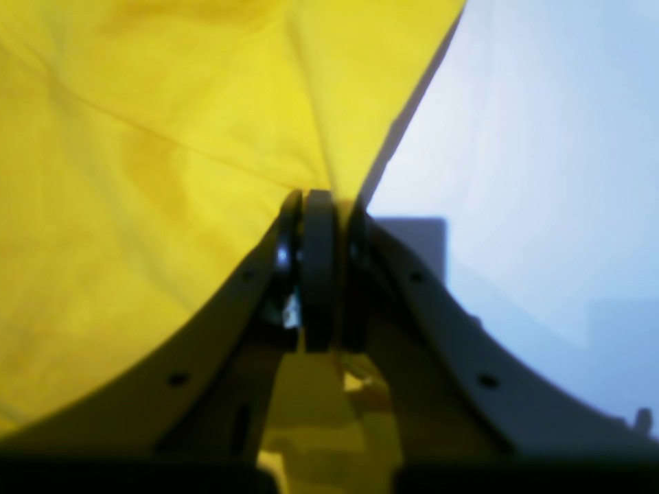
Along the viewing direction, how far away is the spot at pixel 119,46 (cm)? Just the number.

13.2

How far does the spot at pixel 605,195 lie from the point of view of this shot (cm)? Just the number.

10.8

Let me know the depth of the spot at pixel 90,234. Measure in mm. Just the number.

139

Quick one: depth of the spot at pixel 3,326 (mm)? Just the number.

154

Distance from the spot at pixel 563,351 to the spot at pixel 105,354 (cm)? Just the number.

16.5

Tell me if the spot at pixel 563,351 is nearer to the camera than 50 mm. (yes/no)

No

